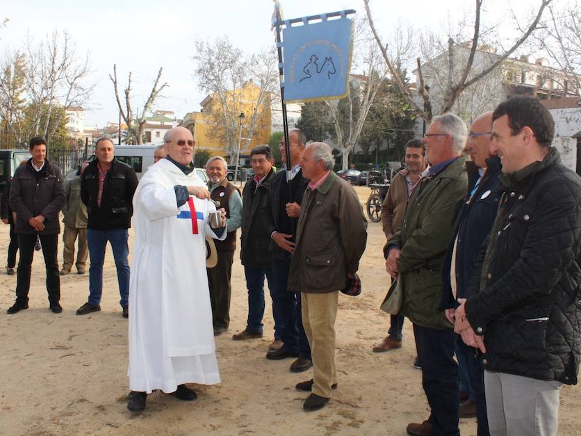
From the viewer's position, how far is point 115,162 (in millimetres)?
6649

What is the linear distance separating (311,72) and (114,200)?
121 inches

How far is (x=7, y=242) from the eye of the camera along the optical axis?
12292 millimetres

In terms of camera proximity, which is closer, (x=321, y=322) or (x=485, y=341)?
(x=485, y=341)

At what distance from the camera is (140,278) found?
13.0ft

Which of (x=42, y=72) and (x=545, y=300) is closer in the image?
(x=545, y=300)

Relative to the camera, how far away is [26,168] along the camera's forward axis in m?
6.66

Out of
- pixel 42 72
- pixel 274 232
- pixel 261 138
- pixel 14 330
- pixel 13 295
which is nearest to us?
pixel 274 232

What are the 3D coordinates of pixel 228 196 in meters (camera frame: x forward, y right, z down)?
(5.90, -0.67, -0.23)

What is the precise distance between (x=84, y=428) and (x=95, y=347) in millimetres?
1790

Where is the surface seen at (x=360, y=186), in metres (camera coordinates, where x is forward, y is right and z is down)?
(40.25, 5.14, -2.35)

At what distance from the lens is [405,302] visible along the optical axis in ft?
11.1

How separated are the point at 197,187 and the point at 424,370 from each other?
80.1 inches

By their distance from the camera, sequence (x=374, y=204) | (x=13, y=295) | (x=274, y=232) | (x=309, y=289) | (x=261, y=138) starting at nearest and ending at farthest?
(x=309, y=289)
(x=274, y=232)
(x=13, y=295)
(x=374, y=204)
(x=261, y=138)

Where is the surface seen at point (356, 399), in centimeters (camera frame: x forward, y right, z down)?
(406, 49, 135)

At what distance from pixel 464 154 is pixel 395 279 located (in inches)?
37.8

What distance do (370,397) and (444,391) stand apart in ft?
3.18

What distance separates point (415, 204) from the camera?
346 cm

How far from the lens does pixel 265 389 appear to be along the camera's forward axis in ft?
14.2

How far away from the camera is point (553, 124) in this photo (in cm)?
221

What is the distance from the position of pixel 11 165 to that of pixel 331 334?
52.9ft

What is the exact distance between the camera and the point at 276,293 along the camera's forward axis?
510 centimetres
